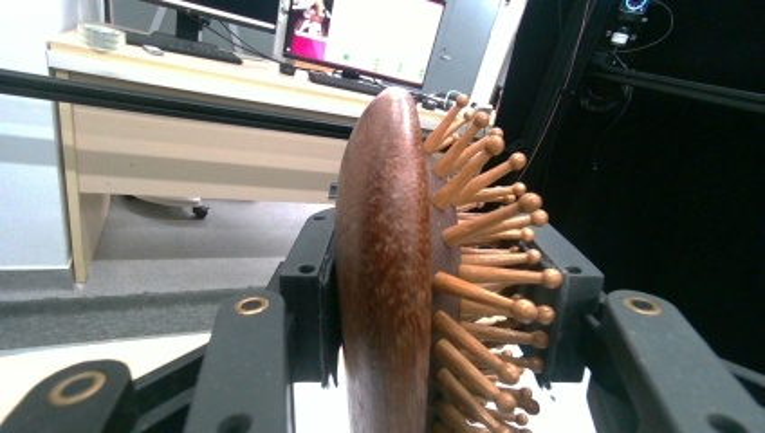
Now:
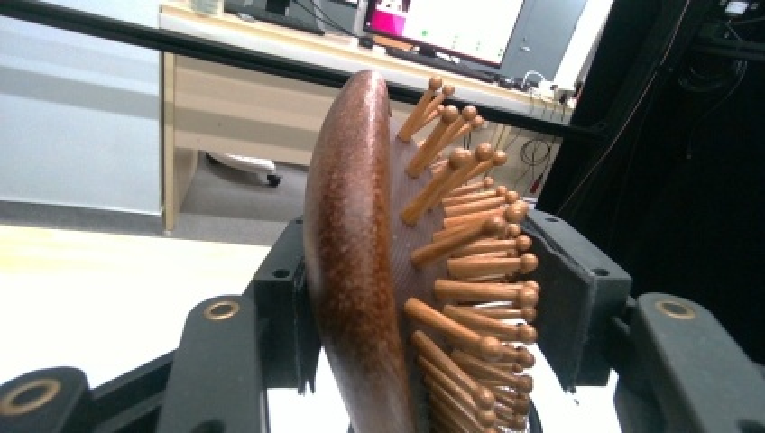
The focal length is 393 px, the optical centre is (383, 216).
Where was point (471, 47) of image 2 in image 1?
[393, 69]
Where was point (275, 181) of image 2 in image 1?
[201, 213]
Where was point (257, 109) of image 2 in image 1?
[173, 146]
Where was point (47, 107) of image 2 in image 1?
out of view
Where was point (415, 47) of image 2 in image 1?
[338, 70]
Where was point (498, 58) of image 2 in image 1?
[420, 78]
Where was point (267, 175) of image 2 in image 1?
[193, 208]
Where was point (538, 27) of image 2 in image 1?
[455, 38]
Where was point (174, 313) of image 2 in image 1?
out of view
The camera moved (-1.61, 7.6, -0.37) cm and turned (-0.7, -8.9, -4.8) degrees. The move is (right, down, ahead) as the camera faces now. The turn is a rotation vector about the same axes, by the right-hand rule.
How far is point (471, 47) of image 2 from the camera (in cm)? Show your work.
In image 1: (393, 69)
Lens distortion: small
Without the rotation = (393, 69) rotated by (0.7, 8.9, 4.8) degrees = (468, 65)
Parallax in y = 65 − 47 = 18 px
Pixels from centre = 65 − 216 = -151 px
Depth = (focal length × move down − pixels from centre × move ahead) / parallax = (393 × 7.6 − (-151) × (-0.37)) / 18 = (2986.8 − 55.87) / 18 = 2930.93 / 18 = 162.8 cm
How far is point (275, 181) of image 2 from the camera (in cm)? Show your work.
In image 1: (201, 213)
Lens distortion: small
Without the rotation = (201, 213) rotated by (0.7, 8.9, 4.8) degrees = (272, 197)
Parallax in y = 197 − 181 = 16 px
Pixels from centre = 197 − 216 = -19 px
Depth = (focal length × move down − pixels from centre × move ahead) / parallax = (393 × 7.6 − (-19) × (-0.37)) / 16 = (2986.8 − 7.03) / 16 = 2979.77 / 16 = 186.2 cm
